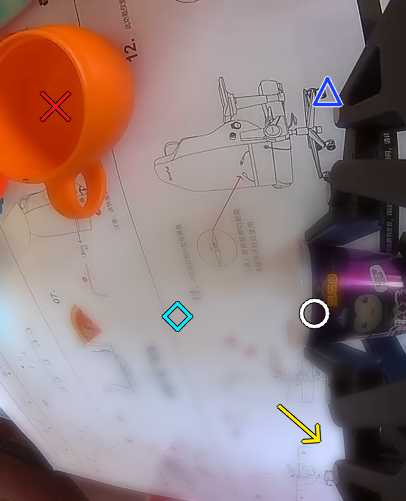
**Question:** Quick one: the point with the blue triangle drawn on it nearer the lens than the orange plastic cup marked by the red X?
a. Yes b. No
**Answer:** a. Yes

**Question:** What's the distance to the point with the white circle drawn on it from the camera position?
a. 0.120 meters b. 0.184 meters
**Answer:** a. 0.120 meters

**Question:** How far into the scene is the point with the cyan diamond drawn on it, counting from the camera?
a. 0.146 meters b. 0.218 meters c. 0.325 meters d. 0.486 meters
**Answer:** b. 0.218 meters

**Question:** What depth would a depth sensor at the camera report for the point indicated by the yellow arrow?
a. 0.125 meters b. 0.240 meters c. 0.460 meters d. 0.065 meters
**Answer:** b. 0.240 meters

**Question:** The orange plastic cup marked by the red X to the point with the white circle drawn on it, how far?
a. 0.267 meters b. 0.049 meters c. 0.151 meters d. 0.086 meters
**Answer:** c. 0.151 meters

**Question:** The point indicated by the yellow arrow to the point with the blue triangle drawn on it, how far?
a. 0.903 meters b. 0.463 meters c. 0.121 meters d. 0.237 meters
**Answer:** d. 0.237 meters

